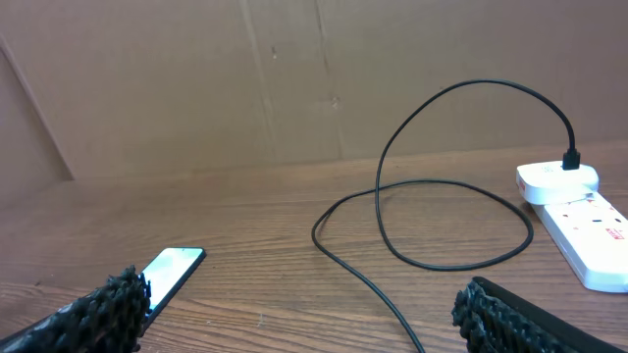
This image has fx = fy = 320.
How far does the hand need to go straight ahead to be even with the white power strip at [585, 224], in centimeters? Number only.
19.9

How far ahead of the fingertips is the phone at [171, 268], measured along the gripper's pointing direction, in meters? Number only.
0.262

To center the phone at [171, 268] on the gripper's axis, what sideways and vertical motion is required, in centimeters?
19.0 left, 21.9 down

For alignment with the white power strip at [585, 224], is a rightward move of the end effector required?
yes

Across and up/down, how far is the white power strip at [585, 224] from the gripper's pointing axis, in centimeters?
27.4 right, 10.6 down

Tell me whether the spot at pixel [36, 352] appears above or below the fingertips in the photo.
below

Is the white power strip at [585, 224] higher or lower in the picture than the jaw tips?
higher

